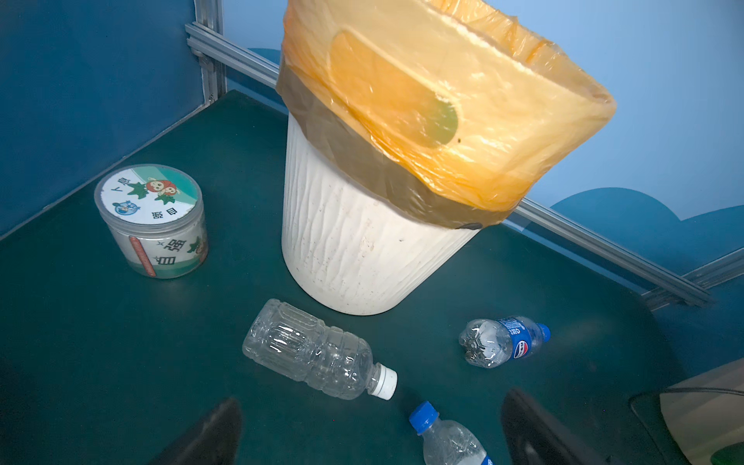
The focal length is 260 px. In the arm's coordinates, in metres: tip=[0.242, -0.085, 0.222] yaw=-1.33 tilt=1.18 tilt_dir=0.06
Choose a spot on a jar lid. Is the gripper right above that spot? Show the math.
Jar lid: pixel (148, 194)
Going straight down, the gripper lands at: (282, 443)
Offset right in the picture ≈ -0.169 m
Offset up in the picture ≈ 0.173 m
Picture right, in the arm's axes = (cos(yaw), sin(yaw)) = (cos(-1.33), sin(-1.33)) = (0.238, -0.971)
Picture up, in the arm's axes = (-sin(yaw), cos(yaw)) = (0.971, 0.238)
Move = offset right × picture right + offset up × picture up = -0.169 × (0.238, -0.971) + 0.173 × (0.971, 0.238) = (0.128, 0.205) m
Target = tip + move = (0.242, -0.085) + (0.128, 0.205) = (0.370, 0.120) m
Length of the move = √(0.128² + 0.205²) = 0.242 m
Lined up (within 0.02 m)? 0.242 ≥ 0.02, so no
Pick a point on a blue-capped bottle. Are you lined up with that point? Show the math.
Blue-capped bottle: pixel (494, 341)
Going straight down, the gripper lands at: (282, 443)
Offset right in the picture ≈ 0.246 m
Offset up in the picture ≈ 0.105 m
Picture right, in the arm's axes = (cos(yaw), sin(yaw)) = (cos(-1.33), sin(-1.33)) = (0.238, -0.971)
Picture up, in the arm's axes = (-sin(yaw), cos(yaw)) = (0.971, 0.238)
Move = offset right × picture right + offset up × picture up = 0.246 × (0.238, -0.971) + 0.105 × (0.971, 0.238) = (0.161, -0.214) m
Target = tip + move = (0.242, -0.085) + (0.161, -0.214) = (0.403, -0.299) m
Length of the move = √(0.161² + (-0.214)²) = 0.268 m
Lined up (within 0.02 m)? 0.268 ≥ 0.02, so no
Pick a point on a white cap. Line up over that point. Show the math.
White cap: pixel (383, 391)
Going straight down, the gripper lands at: (282, 443)
Offset right in the picture ≈ 0.091 m
Offset up in the picture ≈ 0.042 m
Picture right, in the arm's axes = (cos(yaw), sin(yaw)) = (cos(-1.33), sin(-1.33)) = (0.238, -0.971)
Picture up, in the arm's axes = (-sin(yaw), cos(yaw)) = (0.971, 0.238)
Move = offset right × picture right + offset up × picture up = 0.091 × (0.238, -0.971) + 0.042 × (0.971, 0.238) = (0.062, -0.078) m
Target = tip + move = (0.242, -0.085) + (0.062, -0.078) = (0.304, -0.163) m
Length of the move = √(0.062² + (-0.078)²) = 0.100 m
Already lined up (within 0.02 m)? 0.100 ≥ 0.02, so no
